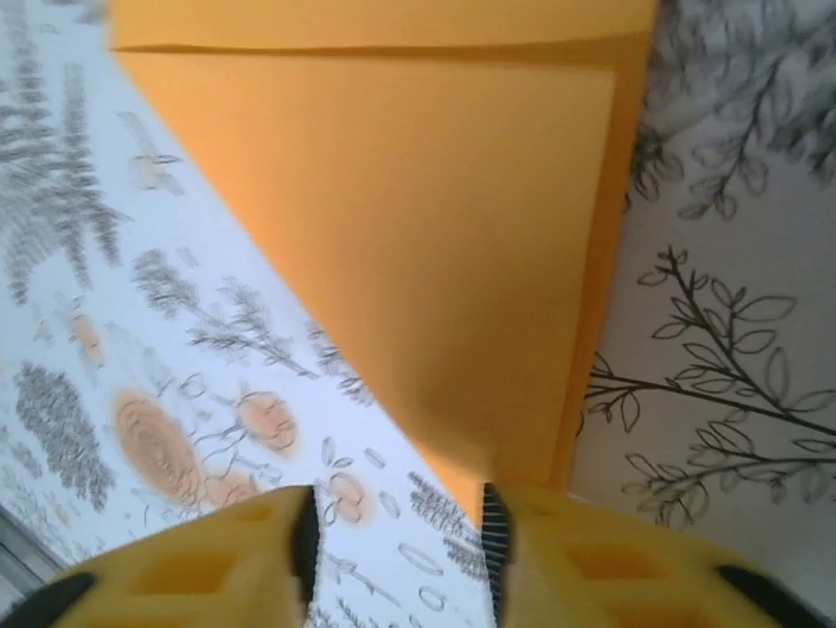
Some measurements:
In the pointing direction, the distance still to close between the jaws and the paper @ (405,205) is 2.0cm.
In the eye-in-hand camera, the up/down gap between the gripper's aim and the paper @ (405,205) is 4.8cm up.
